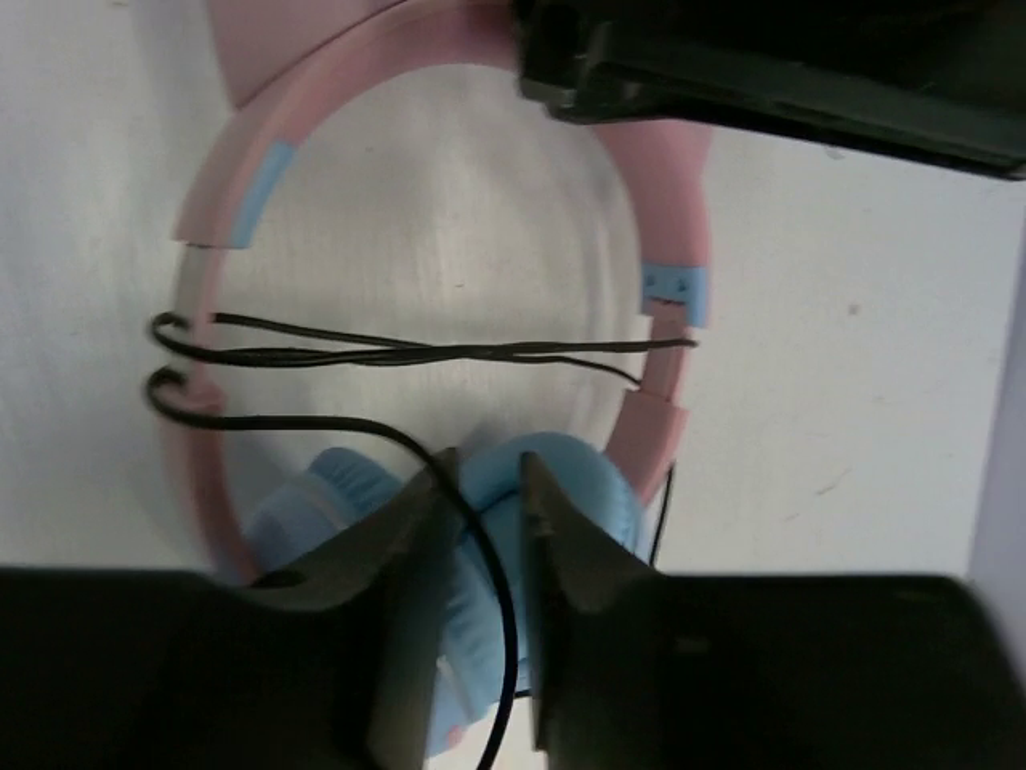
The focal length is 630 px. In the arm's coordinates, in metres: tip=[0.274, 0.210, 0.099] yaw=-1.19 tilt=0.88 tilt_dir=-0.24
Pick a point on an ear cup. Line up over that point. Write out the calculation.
Ear cup: pixel (343, 485)
Spot straight below the gripper: (360, 402)
Error right in the image ≈ -0.028 m
Error up in the image ≈ -0.007 m
Image right, in the arm's axes = (cos(yaw), sin(yaw)) = (cos(-1.19), sin(-1.19)) = (0.372, -0.928)
Image up, in the arm's axes = (-sin(yaw), cos(yaw)) = (0.928, 0.372)
Move = error right * image right + error up * image up = -0.028 * (0.372, -0.928) + (-0.007) * (0.928, 0.372) = (-0.017, 0.023) m
Target = tip + move = (0.274, 0.210) + (-0.017, 0.023) = (0.257, 0.233) m
Length of the move = sqrt((-0.017)^2 + 0.023^2) = 0.029 m
Lined up already (within 0.02 m)? 0.029 >= 0.02, so no
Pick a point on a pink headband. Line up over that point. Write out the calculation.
Pink headband: pixel (294, 64)
Spot straight below the gripper: (360, 402)
Error right in the image ≈ -0.037 m
Error up in the image ≈ 0.084 m
Image right, in the arm's axes = (cos(yaw), sin(yaw)) = (cos(-1.19), sin(-1.19)) = (0.372, -0.928)
Image up, in the arm's axes = (-sin(yaw), cos(yaw)) = (0.928, 0.372)
Move = error right * image right + error up * image up = -0.037 * (0.372, -0.928) + 0.084 * (0.928, 0.372) = (0.064, 0.066) m
Target = tip + move = (0.274, 0.210) + (0.064, 0.066) = (0.338, 0.276) m
Length of the move = sqrt(0.064^2 + 0.066^2) = 0.092 m
Lined up already (within 0.02 m)? 0.092 >= 0.02, so no
